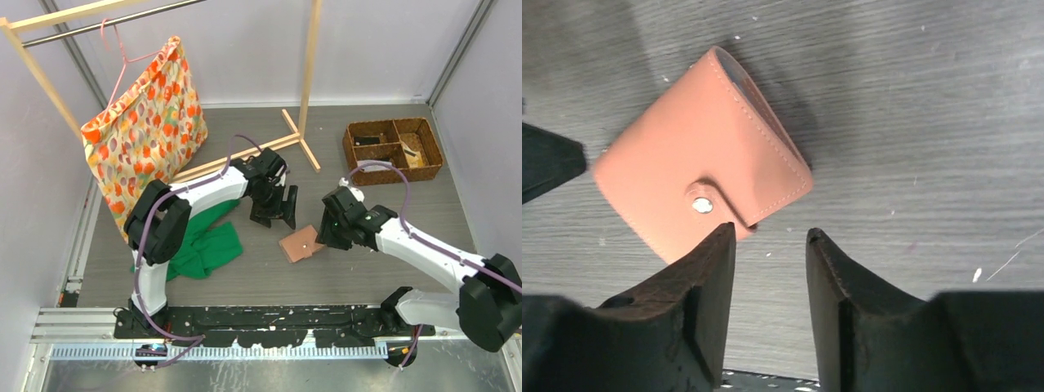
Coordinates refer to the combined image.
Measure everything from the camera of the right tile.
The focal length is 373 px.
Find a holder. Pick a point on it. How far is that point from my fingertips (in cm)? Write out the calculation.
Where the fingertips would meet: pixel (769, 235), depth: about 14.9 cm
Holder: pixel (701, 164), depth: about 17.5 cm
Forward = object depth - fingertip depth = 17.5 - 14.9 = 2.6 cm
Right of the fingertips: about -3.3 cm
Down from the fingertips: about -3.0 cm
Straight-line distance = sqrt(forward^2 + right^2 + down^2) = sqrt(2.6^2 + (-3.3)^2 + (-3.0)^2) = 5.2 cm
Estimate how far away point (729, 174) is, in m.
0.173
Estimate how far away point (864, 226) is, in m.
0.192
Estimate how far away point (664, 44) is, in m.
0.179
